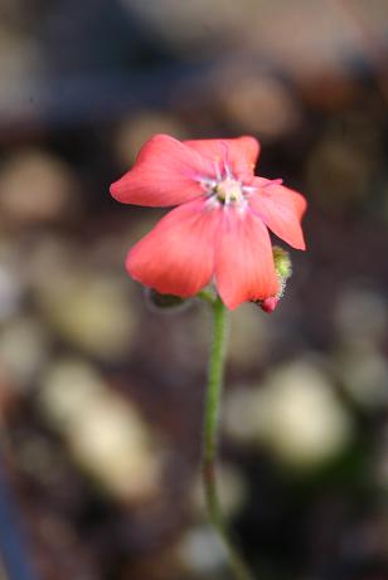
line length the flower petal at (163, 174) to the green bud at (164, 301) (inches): 0.5
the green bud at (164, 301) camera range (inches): 4.9
